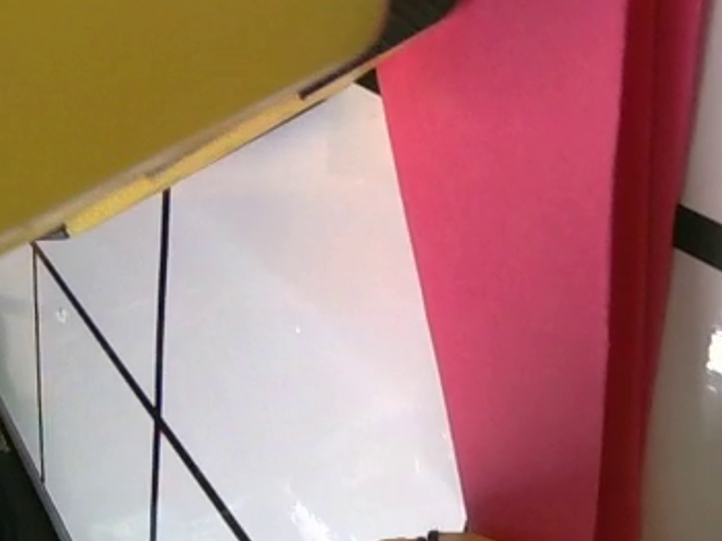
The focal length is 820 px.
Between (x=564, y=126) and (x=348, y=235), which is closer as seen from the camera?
(x=564, y=126)

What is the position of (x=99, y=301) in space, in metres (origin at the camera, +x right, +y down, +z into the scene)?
(-0.070, 0.008, 0.222)

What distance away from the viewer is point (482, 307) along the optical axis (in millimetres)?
91

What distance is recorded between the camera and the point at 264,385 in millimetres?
149

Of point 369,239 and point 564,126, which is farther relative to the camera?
point 369,239

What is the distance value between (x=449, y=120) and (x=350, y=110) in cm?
2.8

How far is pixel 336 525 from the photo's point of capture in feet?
0.444

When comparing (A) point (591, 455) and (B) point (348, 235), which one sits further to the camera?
(B) point (348, 235)

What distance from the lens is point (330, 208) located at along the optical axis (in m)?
0.122

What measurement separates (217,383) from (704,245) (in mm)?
115

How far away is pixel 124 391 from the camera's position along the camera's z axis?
0.216 metres

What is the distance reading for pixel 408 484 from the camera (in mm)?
116

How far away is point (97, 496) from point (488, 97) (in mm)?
213

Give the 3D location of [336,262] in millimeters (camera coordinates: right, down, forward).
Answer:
(-4, -1, 123)

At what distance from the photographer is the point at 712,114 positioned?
0.070m

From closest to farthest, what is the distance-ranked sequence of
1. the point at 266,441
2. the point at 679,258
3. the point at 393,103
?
the point at 679,258 → the point at 393,103 → the point at 266,441

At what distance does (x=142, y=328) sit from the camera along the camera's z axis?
197 millimetres

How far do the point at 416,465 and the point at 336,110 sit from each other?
52mm

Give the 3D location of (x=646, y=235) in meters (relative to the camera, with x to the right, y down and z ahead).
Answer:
(0.027, -0.003, 0.075)

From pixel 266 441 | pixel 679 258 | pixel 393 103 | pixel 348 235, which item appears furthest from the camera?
pixel 266 441

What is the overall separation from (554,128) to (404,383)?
47 mm

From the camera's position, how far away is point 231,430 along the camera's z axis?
0.538 ft

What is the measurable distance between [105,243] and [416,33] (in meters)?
0.144
